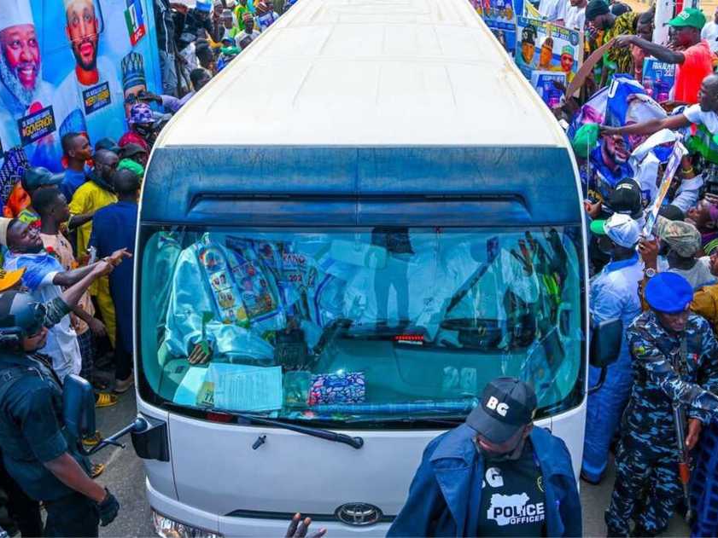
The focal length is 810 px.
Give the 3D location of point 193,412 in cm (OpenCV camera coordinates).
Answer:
(-74, 64, 359)

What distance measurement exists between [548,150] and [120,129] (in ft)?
25.3

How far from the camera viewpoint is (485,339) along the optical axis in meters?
3.67

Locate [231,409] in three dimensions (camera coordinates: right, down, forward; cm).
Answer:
(-56, 62, 357)

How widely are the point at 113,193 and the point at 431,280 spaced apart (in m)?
4.27

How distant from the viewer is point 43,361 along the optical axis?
13.3 ft

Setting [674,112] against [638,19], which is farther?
[638,19]

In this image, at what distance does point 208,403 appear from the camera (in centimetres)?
359

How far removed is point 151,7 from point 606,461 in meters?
9.11

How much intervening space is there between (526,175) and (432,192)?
0.42m

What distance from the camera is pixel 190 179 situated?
3593mm

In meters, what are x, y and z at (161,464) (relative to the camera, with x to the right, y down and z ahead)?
(-0.90, 0.90, 3.70)

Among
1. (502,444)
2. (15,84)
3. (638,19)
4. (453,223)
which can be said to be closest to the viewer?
(502,444)

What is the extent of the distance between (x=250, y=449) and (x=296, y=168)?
1.26m

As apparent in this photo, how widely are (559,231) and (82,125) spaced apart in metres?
6.84

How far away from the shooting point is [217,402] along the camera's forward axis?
359 cm

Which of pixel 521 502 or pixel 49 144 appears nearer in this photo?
pixel 521 502

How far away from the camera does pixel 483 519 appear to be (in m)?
2.99

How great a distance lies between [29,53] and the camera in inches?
305

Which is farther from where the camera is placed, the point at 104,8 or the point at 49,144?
the point at 104,8

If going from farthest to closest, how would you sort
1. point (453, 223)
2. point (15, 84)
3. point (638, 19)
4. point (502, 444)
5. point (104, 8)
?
point (638, 19) → point (104, 8) → point (15, 84) → point (453, 223) → point (502, 444)

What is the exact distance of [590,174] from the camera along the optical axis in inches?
298

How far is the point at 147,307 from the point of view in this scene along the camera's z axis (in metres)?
3.73
